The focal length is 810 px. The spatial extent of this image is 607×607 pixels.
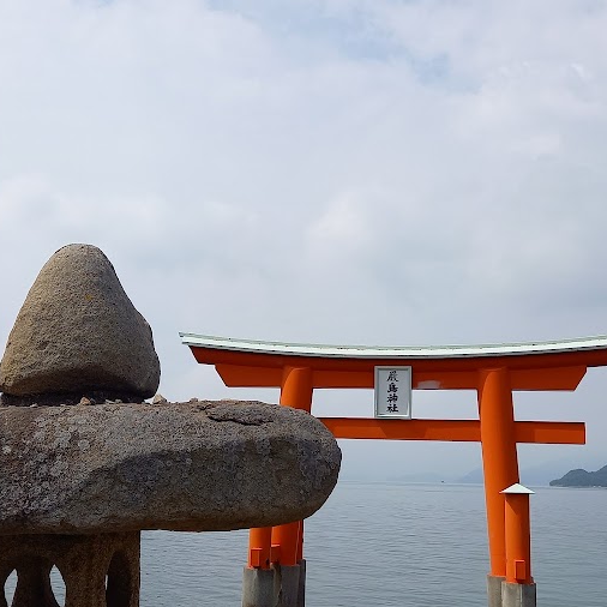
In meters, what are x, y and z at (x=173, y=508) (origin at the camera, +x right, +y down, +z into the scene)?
(-0.68, 1.07, 4.13)

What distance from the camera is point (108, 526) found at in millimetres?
4106

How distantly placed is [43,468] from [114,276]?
75.4 inches

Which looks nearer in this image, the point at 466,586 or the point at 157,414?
the point at 157,414

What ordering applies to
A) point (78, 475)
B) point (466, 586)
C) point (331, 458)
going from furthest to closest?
point (466, 586) → point (331, 458) → point (78, 475)

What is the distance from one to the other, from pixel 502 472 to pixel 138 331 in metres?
9.34

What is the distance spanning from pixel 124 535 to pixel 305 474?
1658mm

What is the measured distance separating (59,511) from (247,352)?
10333 mm

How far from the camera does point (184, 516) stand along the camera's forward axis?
415 cm

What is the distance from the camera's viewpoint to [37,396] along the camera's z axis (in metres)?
5.36

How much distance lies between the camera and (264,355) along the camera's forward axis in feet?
47.2

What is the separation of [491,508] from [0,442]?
423 inches

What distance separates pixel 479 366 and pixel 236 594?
42.1ft

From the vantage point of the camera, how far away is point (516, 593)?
12.4 metres

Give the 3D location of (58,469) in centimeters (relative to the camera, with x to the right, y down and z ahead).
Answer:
(-127, 86, 409)

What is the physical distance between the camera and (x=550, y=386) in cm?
1398

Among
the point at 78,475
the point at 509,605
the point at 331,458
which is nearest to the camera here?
the point at 78,475

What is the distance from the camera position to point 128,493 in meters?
4.07

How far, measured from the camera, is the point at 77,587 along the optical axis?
4991 mm

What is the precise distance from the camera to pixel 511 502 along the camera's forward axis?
12.7m

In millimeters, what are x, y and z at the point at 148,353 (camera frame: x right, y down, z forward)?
(-1091, 354, 5622)

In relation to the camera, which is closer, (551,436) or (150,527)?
(150,527)
